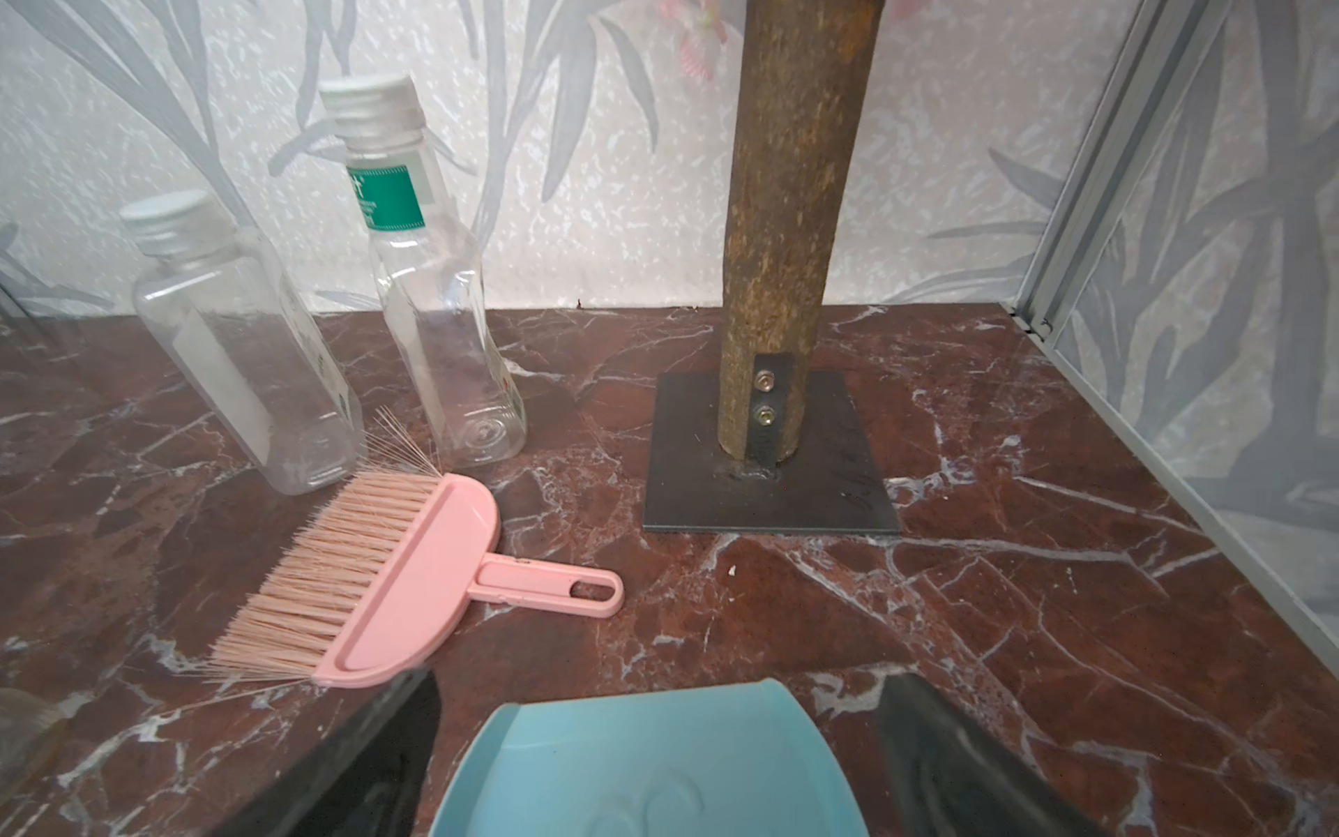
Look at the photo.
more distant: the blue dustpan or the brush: The brush.
